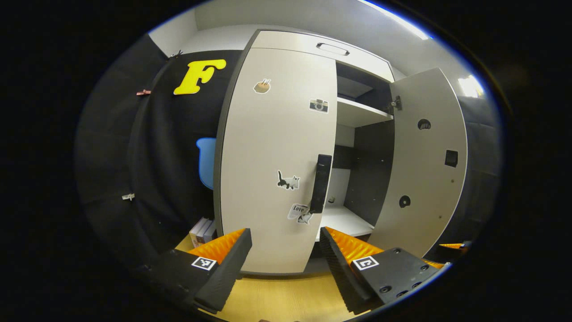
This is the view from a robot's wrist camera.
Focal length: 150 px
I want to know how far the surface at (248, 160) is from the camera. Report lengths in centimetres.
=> 29.5 centimeters
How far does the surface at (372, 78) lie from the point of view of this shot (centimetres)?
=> 34.5 centimeters
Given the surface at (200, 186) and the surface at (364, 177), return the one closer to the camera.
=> The surface at (364, 177)
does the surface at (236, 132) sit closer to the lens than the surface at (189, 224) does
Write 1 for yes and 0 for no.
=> 1
